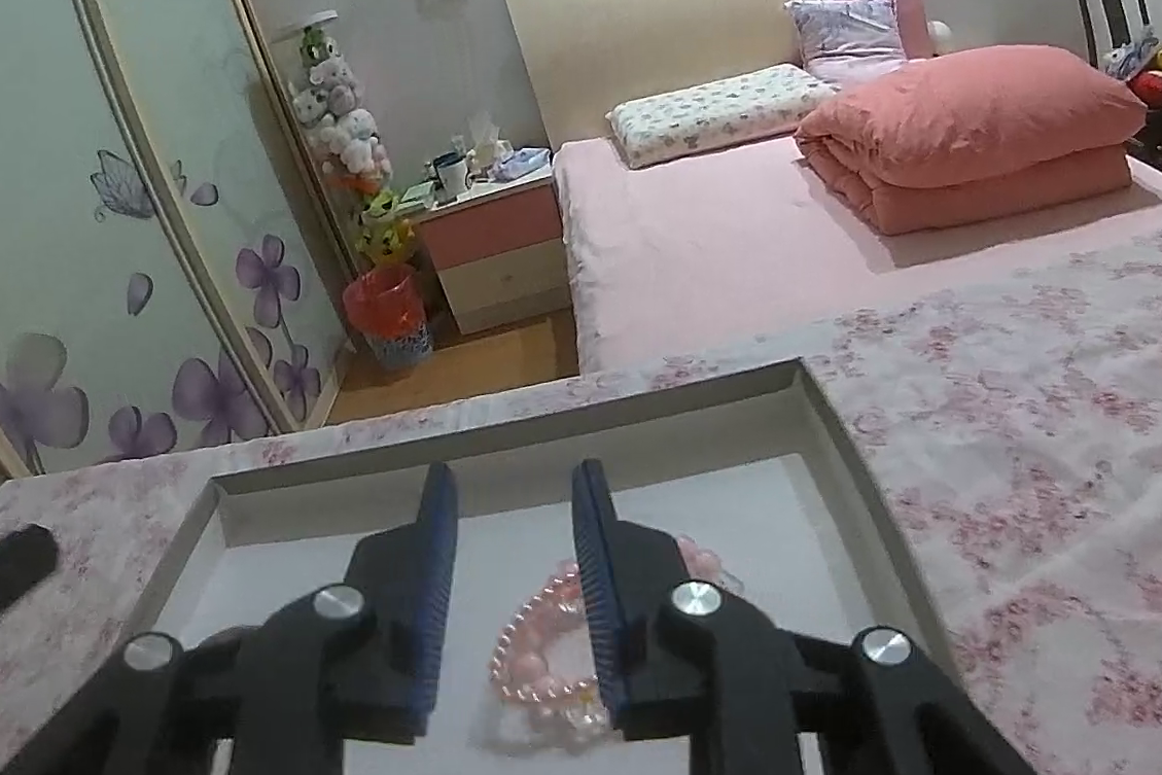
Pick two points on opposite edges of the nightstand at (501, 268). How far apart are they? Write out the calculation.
True span ~ 47.0 cm
Edge pixels: (478, 183), (516, 319)
Span in the image = sqrt((516 - 478)**2 + (319 - 183)**2) = 141 px
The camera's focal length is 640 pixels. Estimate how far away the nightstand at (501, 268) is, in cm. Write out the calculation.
Depth = focal length * true span / span in the image = 640 * 47.0 / 141 = 213.3 cm
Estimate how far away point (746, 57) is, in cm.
192.1
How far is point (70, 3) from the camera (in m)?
1.127
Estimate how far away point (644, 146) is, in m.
1.689
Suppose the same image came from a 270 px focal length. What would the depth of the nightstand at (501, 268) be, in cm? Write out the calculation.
Depth = focal length * true span / span in the image = 270 * 47.0 / 141 = 90.0 cm
